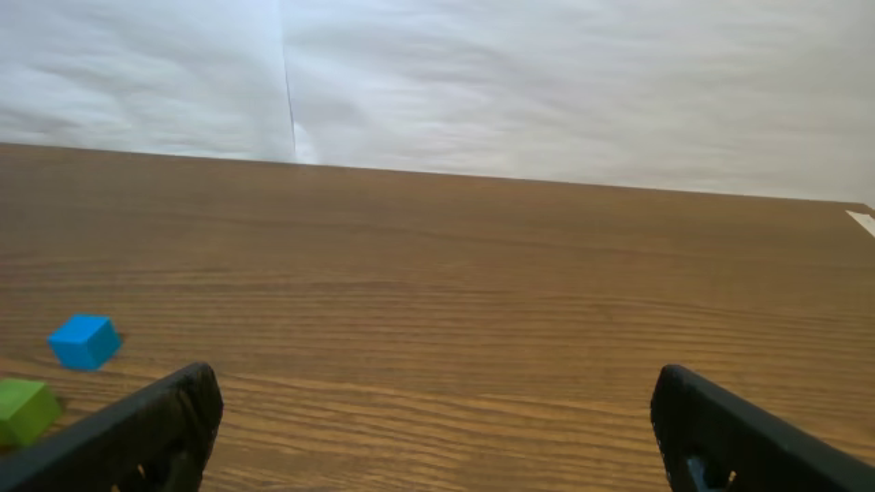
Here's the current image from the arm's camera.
Relative to the blue cube @ <82, 340>, does the gripper go away from or toward it when sliding slightly right in the camera's view?
Away from

If the wrist turned the camera toward the blue cube @ <82, 340>, would it be turning right or left?
Left

